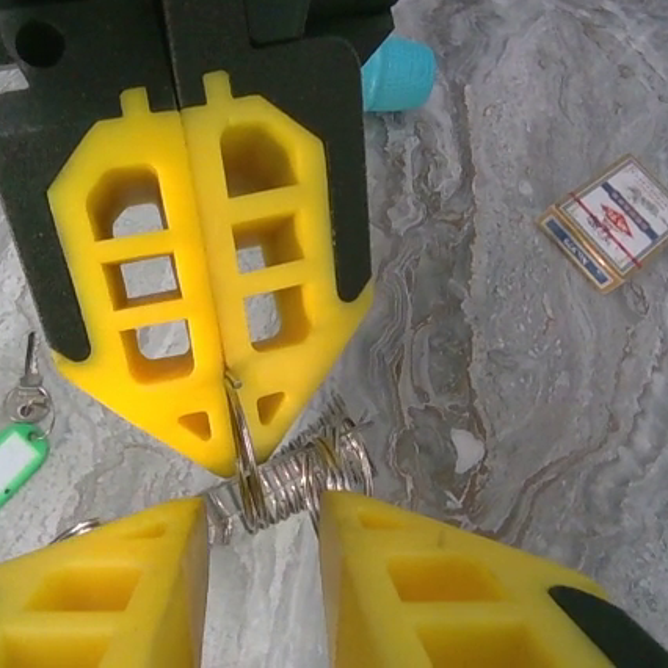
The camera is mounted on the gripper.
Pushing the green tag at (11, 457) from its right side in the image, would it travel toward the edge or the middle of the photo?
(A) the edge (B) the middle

(A) the edge

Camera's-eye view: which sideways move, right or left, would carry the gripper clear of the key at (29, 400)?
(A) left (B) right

(B) right

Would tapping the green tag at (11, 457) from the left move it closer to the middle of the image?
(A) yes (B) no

(A) yes

